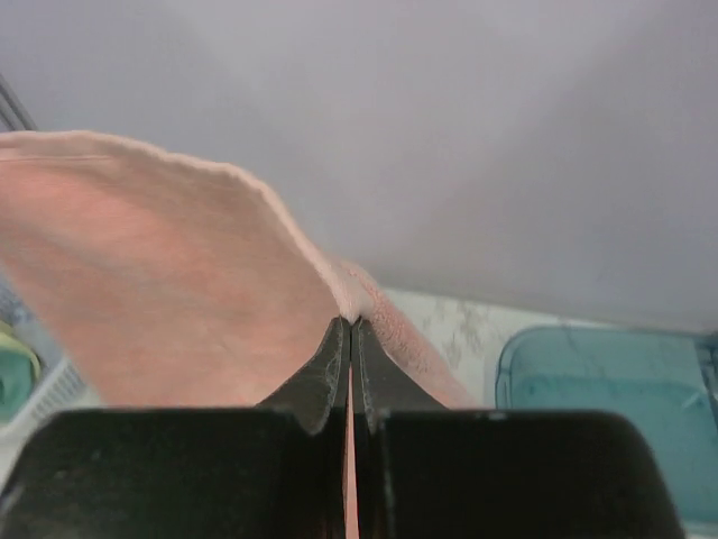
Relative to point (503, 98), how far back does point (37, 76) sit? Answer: Around 15.5 centimeters deeper.
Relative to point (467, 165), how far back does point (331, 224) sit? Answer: Around 14.9 centimeters deeper.
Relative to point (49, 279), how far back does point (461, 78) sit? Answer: Around 24.3 centimeters deeper.
